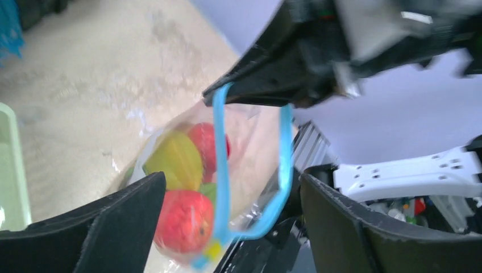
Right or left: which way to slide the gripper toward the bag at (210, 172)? Left
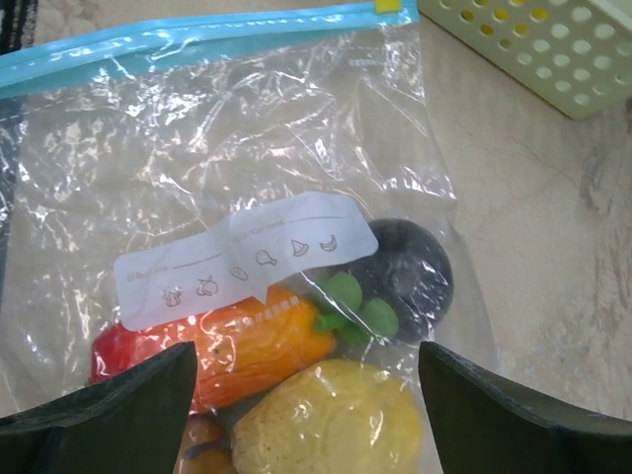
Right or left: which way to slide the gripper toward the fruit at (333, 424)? Right
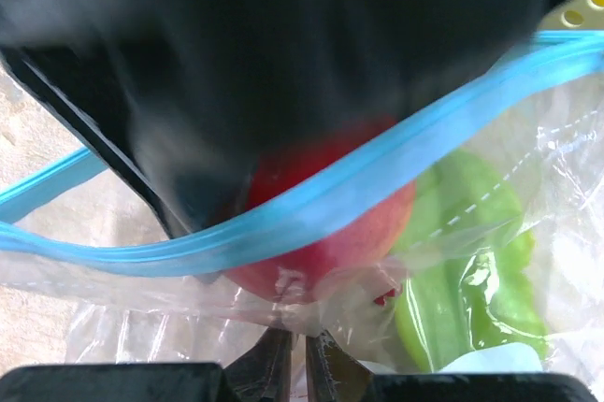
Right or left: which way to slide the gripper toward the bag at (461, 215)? Right
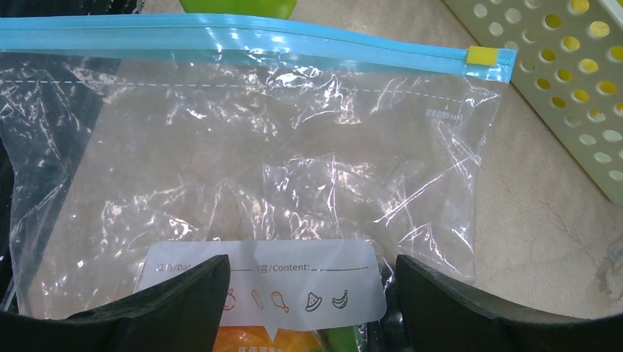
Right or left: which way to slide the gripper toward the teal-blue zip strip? Left
